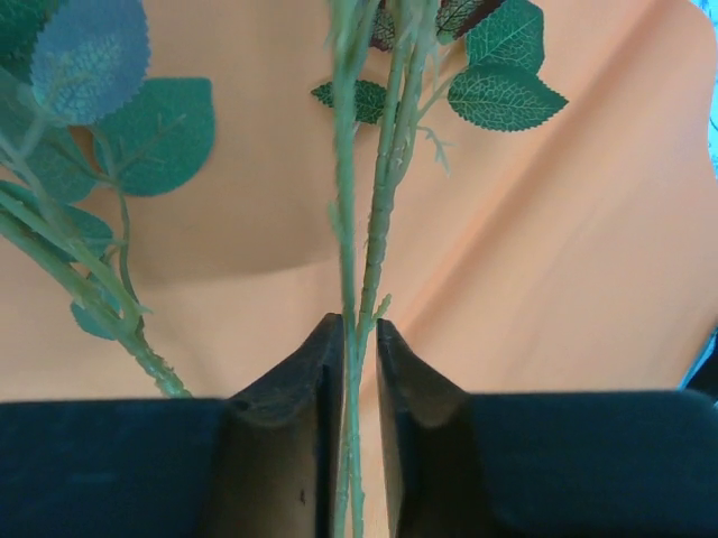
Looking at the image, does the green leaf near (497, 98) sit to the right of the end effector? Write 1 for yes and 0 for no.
1
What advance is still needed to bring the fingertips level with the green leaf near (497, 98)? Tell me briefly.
The gripper's remaining advance to be level with the green leaf near (497, 98) is 7.6 centimeters.
